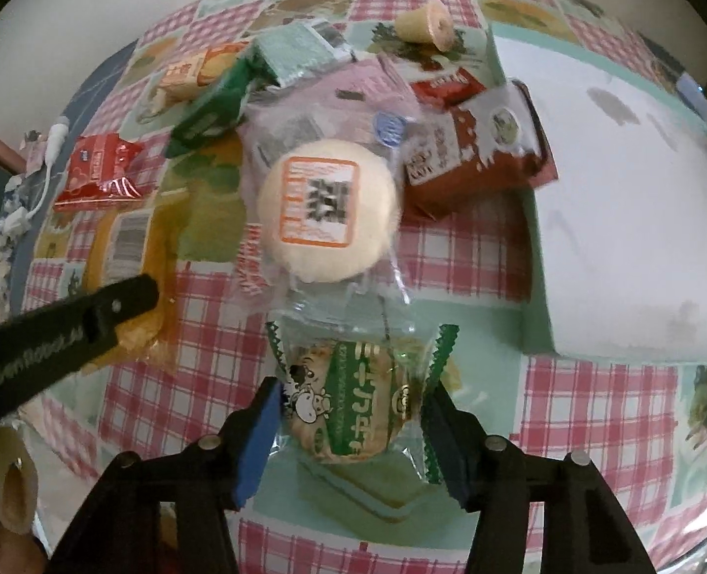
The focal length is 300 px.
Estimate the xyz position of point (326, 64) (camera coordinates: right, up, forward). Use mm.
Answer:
(-15, 128, 139)

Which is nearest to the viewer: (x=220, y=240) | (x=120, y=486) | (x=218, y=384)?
(x=120, y=486)

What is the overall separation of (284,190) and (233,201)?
0.09 metres

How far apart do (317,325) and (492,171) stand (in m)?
0.09

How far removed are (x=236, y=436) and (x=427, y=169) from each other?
126 millimetres

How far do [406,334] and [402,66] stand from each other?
188mm

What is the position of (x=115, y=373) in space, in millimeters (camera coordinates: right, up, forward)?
(-158, -55, 149)

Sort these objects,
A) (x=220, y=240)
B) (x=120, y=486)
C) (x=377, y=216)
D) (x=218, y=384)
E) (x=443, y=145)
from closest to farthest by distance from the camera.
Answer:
(x=120, y=486)
(x=377, y=216)
(x=443, y=145)
(x=218, y=384)
(x=220, y=240)

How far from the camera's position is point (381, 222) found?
9.9cm

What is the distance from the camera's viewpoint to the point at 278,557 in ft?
0.33

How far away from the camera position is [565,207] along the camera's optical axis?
0.13 meters

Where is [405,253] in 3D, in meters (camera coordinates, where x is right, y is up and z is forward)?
(0.025, 0.016, 0.142)

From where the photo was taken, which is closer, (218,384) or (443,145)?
(443,145)

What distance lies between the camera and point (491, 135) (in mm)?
98

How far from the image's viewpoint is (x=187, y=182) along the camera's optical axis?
178 mm

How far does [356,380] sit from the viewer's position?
0.11m

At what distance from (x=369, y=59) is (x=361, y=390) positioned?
0.548 ft

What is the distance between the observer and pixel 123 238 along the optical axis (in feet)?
0.42

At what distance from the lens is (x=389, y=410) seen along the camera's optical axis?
10.6cm

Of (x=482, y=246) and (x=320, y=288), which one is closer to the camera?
(x=320, y=288)

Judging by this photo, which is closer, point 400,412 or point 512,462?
point 512,462

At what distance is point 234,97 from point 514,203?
16.7cm

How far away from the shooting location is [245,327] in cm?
14.5
